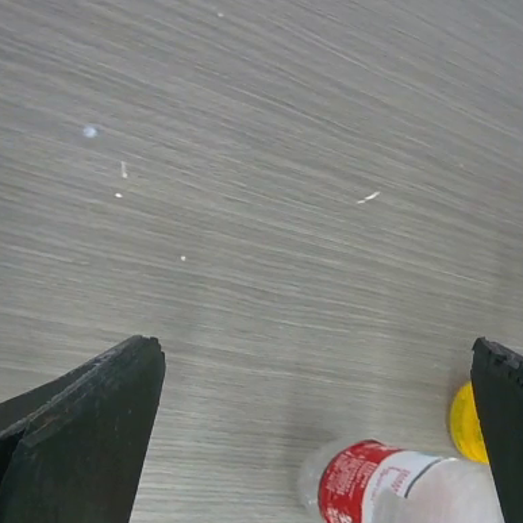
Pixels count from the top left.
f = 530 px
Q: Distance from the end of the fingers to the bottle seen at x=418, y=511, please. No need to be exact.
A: Around 14 centimeters.
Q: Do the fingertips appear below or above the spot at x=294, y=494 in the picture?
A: Above.
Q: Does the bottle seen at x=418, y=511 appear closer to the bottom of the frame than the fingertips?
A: Yes.
